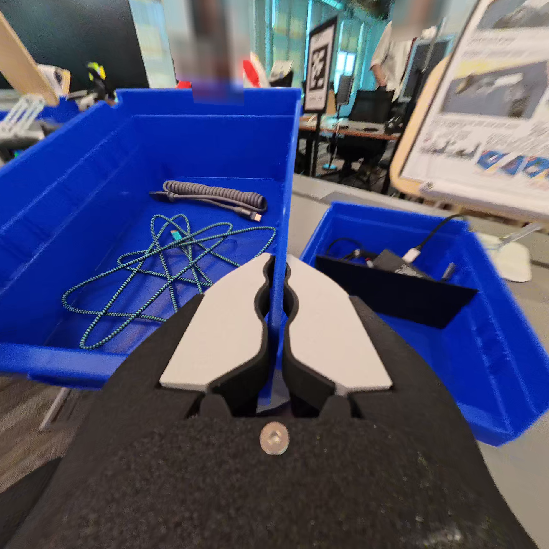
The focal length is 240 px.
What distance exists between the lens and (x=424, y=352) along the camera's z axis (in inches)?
11.69

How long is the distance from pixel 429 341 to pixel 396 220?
199 mm

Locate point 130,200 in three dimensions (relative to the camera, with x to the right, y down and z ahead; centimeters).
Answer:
(-17.0, -8.8, 28.4)

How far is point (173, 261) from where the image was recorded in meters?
0.24

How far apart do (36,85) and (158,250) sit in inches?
38.98

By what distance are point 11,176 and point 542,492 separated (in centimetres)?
48.6

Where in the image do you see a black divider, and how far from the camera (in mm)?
(392, 294), 315 mm

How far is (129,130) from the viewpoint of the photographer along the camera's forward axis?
28.3cm

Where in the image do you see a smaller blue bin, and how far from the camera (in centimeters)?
(499,358), 21.7 centimeters

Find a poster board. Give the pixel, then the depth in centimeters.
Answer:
[499,98], 35.8 centimeters

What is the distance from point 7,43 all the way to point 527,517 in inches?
52.89

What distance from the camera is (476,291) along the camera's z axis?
10.66 inches

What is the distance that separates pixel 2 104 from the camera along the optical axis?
247.7 centimetres

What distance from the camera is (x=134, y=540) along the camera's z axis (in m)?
0.04

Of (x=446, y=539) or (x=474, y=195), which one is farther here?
(x=474, y=195)

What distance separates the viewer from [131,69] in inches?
121.58

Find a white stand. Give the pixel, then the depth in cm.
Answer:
[515,260], 45.5 cm

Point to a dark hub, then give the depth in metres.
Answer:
(395, 262), 0.368 metres

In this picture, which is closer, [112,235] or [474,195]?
[112,235]

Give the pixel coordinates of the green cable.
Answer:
(166, 266)

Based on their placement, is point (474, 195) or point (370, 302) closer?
point (370, 302)

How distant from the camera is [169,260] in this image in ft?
0.81

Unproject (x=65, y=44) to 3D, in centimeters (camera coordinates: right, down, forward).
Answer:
(-224.9, -248.2, 258.5)
